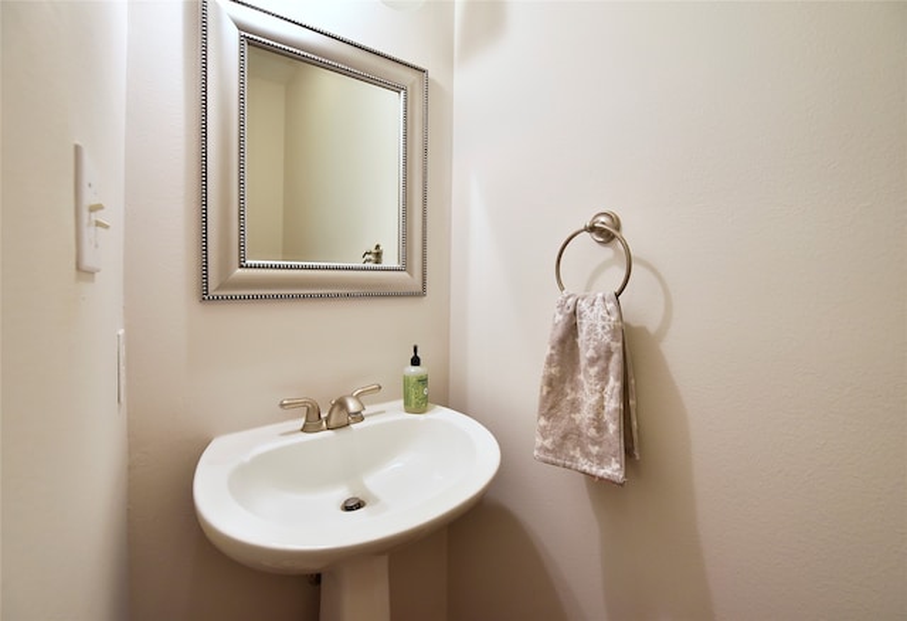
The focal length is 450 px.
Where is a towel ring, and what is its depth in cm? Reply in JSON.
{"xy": [603, 236], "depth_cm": 80.5}
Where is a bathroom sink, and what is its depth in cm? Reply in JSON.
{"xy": [335, 472], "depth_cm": 88.4}
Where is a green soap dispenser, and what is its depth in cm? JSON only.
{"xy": [415, 384], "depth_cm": 99.0}
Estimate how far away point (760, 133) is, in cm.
64.6
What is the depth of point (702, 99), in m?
0.697
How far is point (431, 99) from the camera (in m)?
1.091
